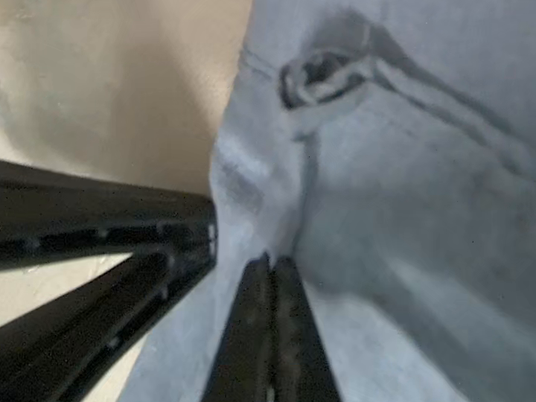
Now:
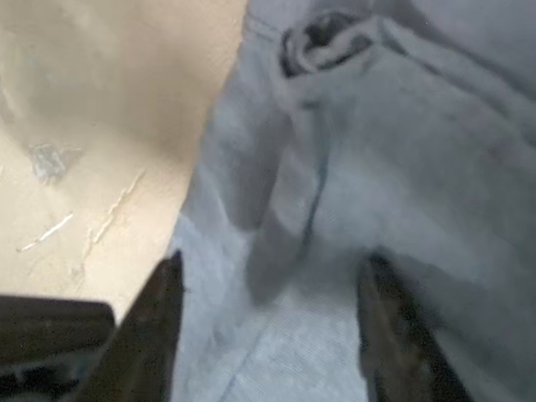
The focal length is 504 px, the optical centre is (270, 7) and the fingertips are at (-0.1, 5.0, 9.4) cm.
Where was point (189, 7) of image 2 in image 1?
[193, 43]
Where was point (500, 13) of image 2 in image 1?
[470, 55]
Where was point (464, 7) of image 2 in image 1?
[439, 49]
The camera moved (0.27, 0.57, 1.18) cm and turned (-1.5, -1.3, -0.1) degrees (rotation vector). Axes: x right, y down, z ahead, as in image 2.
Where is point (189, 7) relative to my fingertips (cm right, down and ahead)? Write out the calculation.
In image 1: (193, 43)
Lens distortion: small, but non-square pixels can throw off triangulation
Depth: about 12.7 cm
Right of the camera = (x - centre x) * depth / focal length = (189 - 270) * 12.7 / 504 = -2.0 cm
Down from the camera = (y - centre y) * depth / focal length = (7 - 7) * 12.7 / 504 = 0.0 cm
Offset = (right, down, depth) - fingertips = (-2.0, 0.0, 12.7) - (-0.1, 5.0, 9.4) = (-1.9, -5.0, 3.3) cm
Would closing now pinch that exact spot? no
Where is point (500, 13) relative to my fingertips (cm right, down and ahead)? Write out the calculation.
In image 1: (470, 55)
Lens distortion: small
Without the rotation = (470, 55) rotated by (1.5, 1.3, 0.1) degrees = (483, 42)
Shift in y = 42 - 13 = 29 px
Pixels from centre = 42 - 7 = 35 px
Depth = (focal length * move down - pixels from centre * move ahead) / shift = (504 * 0.57 - 35 * 1.18) / 29 = (287.28 - 41.3) / 29 = 245.98 / 29 = 8.5 cm
Right of the camera = (x - centre x) * depth / focal length = (500 - 270) * 8.5 / 504 = 3.9 cm
Down from the camera = (y - centre y) * depth / focal length = (13 - 7) * 8.5 / 504 = 0.1 cm
Offset = (right, down, depth) - fingertips = (3.9, 0.1, 8.5) - (-0.1, 5.0, 9.4) = (4.0, -4.9, -0.9) cm
Would closing now pinch that exact spot? no
